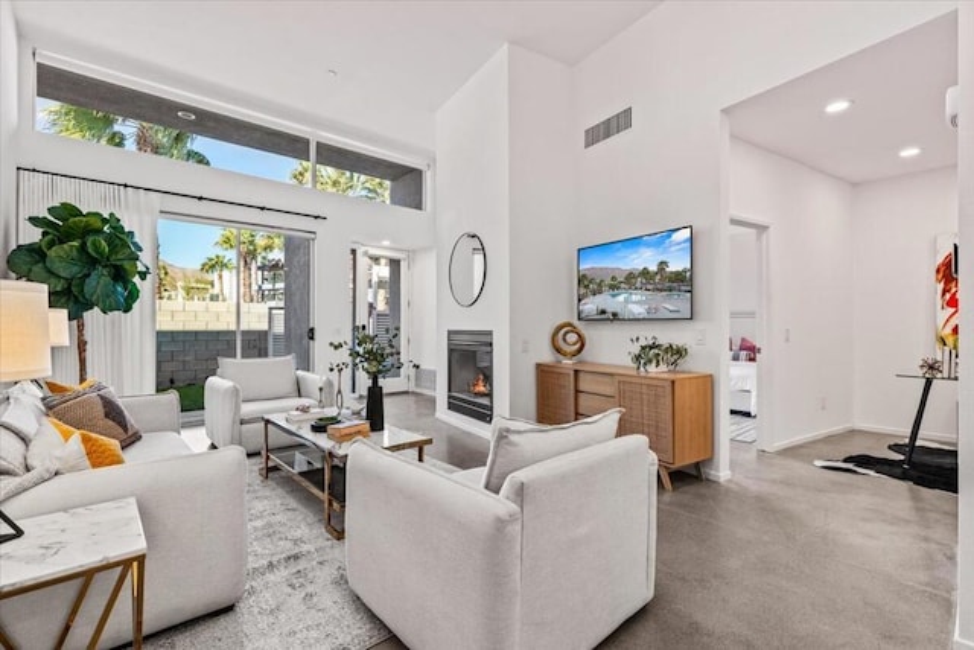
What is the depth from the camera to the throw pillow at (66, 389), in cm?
272.3
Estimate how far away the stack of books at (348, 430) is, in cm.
272.7
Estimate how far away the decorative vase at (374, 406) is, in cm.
315.8
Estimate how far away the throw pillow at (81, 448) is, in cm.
172.3
